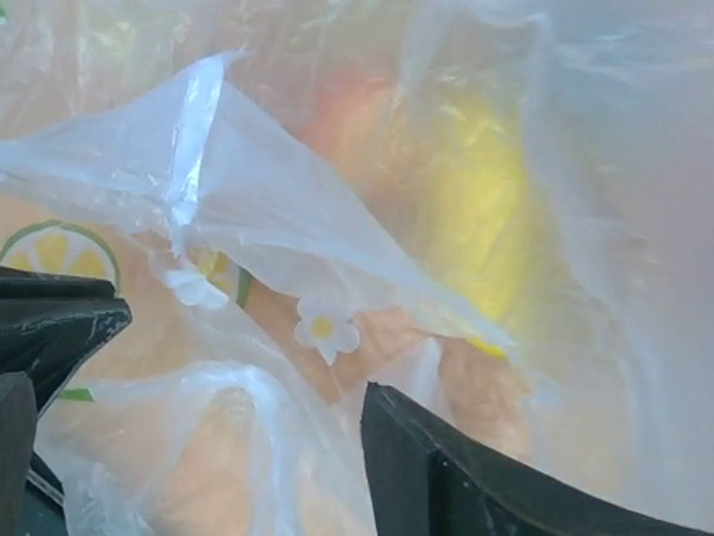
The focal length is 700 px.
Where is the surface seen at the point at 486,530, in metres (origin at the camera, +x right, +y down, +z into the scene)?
(0.014, 0.030, 0.081)

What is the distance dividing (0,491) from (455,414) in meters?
0.274

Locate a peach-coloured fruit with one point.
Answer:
(205, 484)

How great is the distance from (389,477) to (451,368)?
0.800 feet

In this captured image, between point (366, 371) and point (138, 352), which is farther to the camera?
point (366, 371)

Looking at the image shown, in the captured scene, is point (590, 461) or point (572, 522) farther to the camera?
point (590, 461)

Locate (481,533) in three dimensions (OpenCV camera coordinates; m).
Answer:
(0.014, 0.030, 0.082)

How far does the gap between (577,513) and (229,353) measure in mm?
230

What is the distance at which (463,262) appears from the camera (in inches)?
13.61

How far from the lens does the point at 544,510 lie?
8.2 centimetres

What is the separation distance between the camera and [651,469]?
13.44 inches

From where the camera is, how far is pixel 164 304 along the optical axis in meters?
0.321

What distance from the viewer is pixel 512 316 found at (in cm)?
34.7

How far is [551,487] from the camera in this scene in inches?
3.66

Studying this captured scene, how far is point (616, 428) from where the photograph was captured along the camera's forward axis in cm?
34.7

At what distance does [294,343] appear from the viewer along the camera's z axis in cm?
37.2

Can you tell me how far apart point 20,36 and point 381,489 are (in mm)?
216
